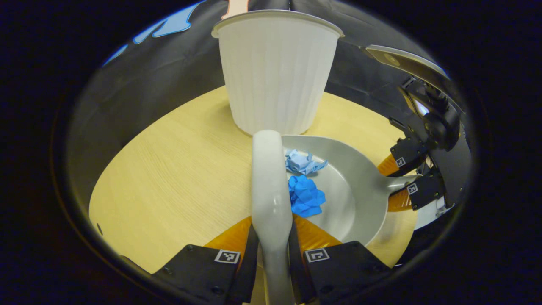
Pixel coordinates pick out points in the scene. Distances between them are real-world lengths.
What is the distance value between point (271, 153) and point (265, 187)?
4.2 centimetres

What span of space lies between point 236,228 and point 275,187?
0.056 m

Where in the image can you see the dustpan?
[355,186]

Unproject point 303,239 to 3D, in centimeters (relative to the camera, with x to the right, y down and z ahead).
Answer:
(2.5, 7.4, 8.3)

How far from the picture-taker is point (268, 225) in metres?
0.097

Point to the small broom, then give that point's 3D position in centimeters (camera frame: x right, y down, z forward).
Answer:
(267, 177), at (-0.3, 2.4, 12.1)

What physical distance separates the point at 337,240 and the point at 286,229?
44 mm

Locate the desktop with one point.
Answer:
(178, 169)

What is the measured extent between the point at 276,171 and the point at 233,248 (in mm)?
86

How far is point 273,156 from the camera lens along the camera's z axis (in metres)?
0.136

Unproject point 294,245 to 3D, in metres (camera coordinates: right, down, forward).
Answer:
(0.017, 0.076, 0.078)

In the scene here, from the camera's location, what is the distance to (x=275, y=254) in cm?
8.5

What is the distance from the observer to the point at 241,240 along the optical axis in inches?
3.28

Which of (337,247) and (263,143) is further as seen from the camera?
(263,143)

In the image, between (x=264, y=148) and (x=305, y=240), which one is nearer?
(x=305, y=240)

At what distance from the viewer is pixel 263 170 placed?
12.5 cm

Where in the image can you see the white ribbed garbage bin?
(277, 72)

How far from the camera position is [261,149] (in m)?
0.141

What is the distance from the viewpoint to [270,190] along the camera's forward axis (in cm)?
11.3

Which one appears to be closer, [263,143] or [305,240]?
[305,240]

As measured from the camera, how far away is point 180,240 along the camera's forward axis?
0.122m
